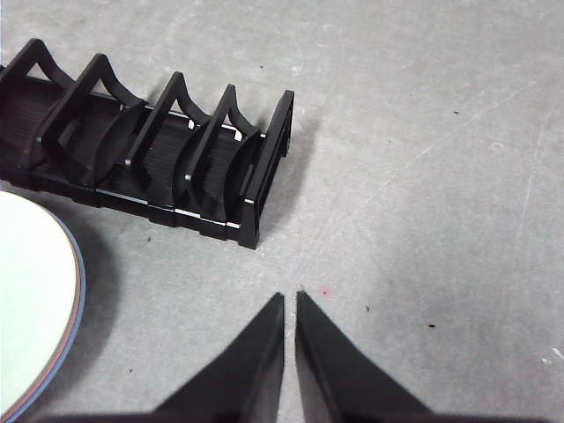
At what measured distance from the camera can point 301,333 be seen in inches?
3.87

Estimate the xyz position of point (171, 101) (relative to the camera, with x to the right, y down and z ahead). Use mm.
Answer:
(-99, -92, 337)

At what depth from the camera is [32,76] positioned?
40.3 cm

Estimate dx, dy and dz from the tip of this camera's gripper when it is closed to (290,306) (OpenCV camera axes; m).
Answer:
(0.000, 0.050, 0.204)

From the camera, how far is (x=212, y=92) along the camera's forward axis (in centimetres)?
43.9

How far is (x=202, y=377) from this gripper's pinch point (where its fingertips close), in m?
0.050

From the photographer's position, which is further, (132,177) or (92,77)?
(92,77)

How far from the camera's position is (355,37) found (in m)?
0.501

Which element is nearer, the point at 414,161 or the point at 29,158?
the point at 29,158

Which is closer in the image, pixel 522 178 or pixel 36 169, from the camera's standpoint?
pixel 36 169

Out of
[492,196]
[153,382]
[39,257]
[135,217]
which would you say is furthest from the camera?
[492,196]

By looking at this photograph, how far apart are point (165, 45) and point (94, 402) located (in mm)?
380

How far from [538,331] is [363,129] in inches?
9.71

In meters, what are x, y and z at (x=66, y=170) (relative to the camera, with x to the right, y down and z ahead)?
(-0.183, -0.033, 0.328)

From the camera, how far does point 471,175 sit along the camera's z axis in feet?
1.330

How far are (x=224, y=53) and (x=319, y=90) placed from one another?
12.3 centimetres

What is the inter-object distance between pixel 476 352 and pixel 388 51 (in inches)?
14.00

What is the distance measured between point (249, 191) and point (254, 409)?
0.726ft

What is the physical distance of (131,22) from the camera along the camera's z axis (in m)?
0.486

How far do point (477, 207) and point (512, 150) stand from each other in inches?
3.61

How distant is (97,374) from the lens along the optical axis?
11.56 inches

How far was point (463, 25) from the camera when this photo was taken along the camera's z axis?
0.528 meters

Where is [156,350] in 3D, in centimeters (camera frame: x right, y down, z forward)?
(-10.1, 10.7, 30.4)

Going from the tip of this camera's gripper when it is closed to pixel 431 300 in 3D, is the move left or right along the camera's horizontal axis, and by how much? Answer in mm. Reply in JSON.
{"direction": "right", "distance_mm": 119}

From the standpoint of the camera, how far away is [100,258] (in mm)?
337

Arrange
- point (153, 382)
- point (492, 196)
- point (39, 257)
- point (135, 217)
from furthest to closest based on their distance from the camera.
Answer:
1. point (492, 196)
2. point (135, 217)
3. point (39, 257)
4. point (153, 382)

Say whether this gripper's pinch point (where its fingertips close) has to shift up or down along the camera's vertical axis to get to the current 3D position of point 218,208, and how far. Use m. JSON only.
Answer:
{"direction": "up", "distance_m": 0.031}
